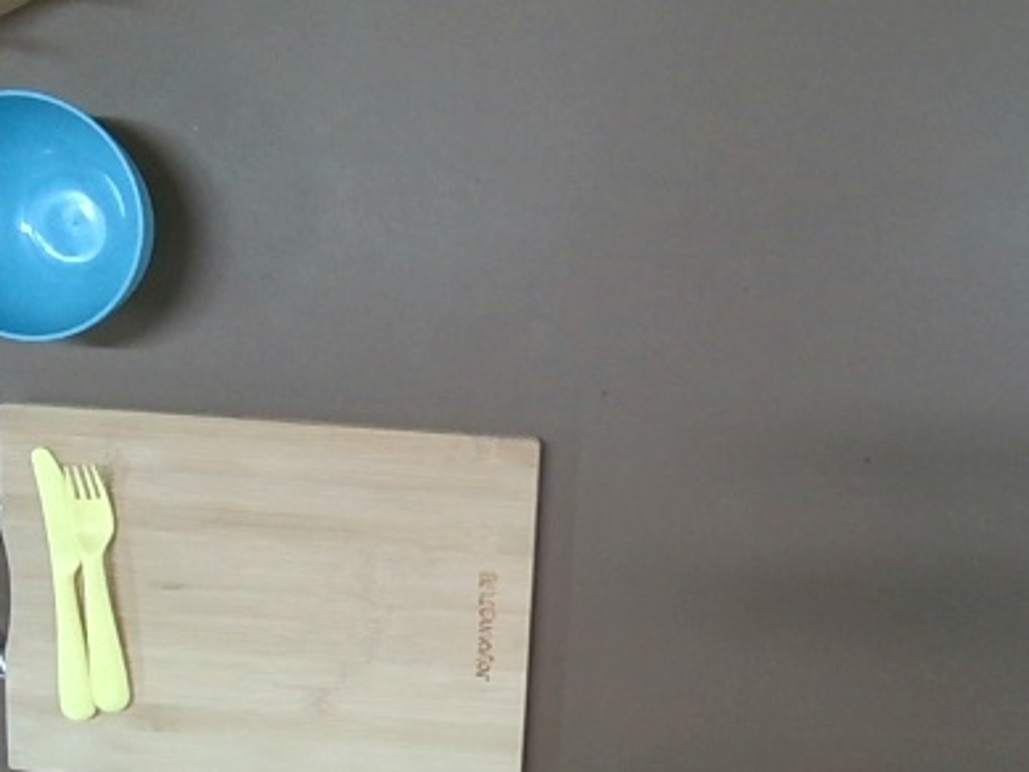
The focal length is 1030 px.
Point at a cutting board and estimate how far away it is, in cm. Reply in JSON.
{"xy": [324, 582], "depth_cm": 63.3}
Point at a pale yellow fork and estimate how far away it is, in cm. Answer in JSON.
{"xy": [93, 516], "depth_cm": 62.3}
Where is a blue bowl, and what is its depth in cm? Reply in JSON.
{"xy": [30, 226], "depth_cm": 59.5}
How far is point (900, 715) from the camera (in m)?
0.658
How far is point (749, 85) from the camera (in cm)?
59.8
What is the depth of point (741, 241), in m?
0.612
